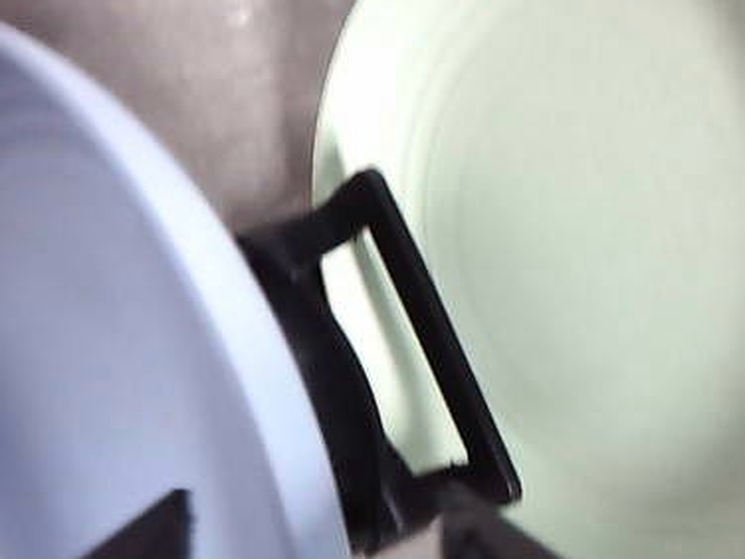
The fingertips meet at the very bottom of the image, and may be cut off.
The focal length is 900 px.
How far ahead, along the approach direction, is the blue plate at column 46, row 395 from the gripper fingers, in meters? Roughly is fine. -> Approx. 0.09 meters.
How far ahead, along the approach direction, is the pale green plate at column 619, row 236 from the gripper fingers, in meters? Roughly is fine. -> Approx. 0.13 meters.
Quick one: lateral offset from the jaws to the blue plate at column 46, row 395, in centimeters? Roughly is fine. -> Close to 7 centimeters to the left.
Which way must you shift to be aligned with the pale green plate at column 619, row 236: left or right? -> right
